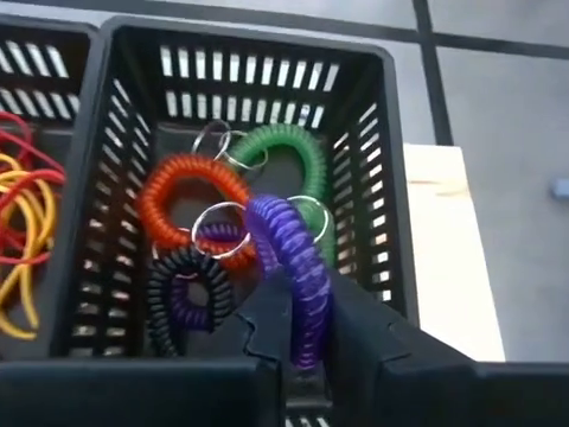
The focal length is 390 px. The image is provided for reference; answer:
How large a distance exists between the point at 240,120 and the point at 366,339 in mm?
140

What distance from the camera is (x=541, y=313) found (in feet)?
4.060

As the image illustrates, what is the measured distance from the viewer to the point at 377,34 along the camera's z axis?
1491 millimetres

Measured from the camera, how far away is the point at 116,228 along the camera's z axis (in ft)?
0.466

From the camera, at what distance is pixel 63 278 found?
10.9 centimetres

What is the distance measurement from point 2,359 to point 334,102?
0.173 meters

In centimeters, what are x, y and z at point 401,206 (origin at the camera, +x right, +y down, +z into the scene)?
(4.1, -0.2, 13.6)

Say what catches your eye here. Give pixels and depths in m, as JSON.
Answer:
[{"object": "coil", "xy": [306, 320], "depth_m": 0.084}]

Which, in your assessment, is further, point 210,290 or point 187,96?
point 187,96

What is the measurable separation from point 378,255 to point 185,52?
0.112 m

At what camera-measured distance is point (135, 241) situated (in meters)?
0.159

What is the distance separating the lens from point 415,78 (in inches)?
57.24

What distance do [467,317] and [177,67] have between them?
205 millimetres

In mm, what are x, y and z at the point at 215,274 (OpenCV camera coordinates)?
(-27, 24, 149)

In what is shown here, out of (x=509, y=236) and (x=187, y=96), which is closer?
(x=187, y=96)

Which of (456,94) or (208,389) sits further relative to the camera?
(456,94)

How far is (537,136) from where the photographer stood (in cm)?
147.1

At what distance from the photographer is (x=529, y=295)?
1.249m
